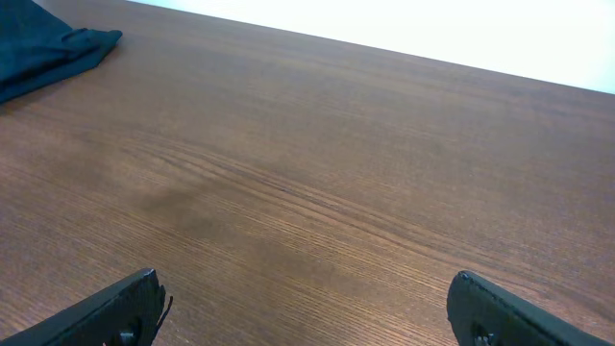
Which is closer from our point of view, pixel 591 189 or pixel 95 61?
pixel 591 189

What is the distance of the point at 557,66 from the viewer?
1.635 feet

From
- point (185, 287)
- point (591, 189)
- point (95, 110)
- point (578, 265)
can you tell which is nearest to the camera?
point (185, 287)

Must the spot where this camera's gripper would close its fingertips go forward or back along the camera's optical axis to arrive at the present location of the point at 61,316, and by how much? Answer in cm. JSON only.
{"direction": "back", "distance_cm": 3.2}

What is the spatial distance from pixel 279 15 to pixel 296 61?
0.522 ft

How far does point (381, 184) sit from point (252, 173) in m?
0.136

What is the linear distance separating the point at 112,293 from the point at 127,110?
1.291 feet

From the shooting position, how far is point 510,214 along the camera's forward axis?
303 mm

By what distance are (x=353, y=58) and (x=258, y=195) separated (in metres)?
0.351

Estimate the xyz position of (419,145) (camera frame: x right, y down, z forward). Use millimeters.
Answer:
(138, -32, 375)

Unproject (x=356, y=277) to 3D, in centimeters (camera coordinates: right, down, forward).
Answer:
(4.1, 8.4, 24.9)

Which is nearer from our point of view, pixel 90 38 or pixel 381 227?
pixel 381 227

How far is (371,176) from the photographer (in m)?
0.334

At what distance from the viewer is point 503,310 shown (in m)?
0.071

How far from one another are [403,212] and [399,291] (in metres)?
0.081

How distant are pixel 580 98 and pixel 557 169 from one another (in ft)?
0.701

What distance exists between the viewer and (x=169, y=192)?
30.5cm

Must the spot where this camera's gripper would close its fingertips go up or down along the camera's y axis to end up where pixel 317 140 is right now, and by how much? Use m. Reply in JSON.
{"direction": "up", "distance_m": 0.072}

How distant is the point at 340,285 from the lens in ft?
0.797

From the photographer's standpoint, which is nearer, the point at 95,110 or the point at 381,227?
the point at 381,227

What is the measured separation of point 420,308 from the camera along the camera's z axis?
23.3 cm

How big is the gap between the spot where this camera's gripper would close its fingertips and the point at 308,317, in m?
0.147

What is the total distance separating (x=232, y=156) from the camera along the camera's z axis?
13.70 inches

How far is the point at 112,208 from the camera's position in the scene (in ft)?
0.946

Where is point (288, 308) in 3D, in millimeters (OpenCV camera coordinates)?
(-12, 101, 228)

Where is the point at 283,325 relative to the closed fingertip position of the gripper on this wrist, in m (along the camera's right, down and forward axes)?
(-0.014, 0.074, 0.125)

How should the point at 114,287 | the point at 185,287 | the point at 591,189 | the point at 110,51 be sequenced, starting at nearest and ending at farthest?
the point at 114,287 < the point at 185,287 < the point at 591,189 < the point at 110,51
